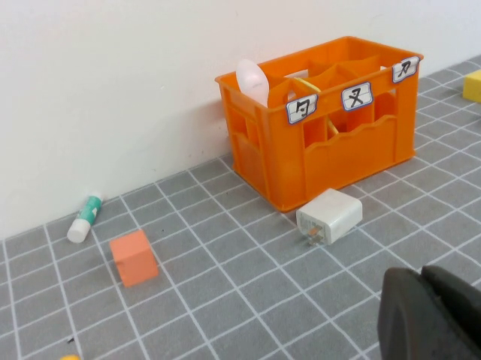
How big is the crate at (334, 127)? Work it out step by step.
True size ≈ 22.8 cm
Edges: (232, 150), (416, 92)
Apparent size = √((416 − 232)² + (150 − 92)²) = 193 px
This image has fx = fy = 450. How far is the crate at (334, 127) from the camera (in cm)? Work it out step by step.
Distance from the camera = focal length × true size / apparent size = 450 × 22.8 / 193 = 53.2 cm
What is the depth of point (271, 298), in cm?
41.8
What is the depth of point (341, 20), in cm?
65.8
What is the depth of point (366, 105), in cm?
49.1
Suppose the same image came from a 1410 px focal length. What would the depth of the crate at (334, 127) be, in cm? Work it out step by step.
Distance from the camera = focal length × true size / apparent size = 1410 × 22.8 / 193 = 166.6 cm
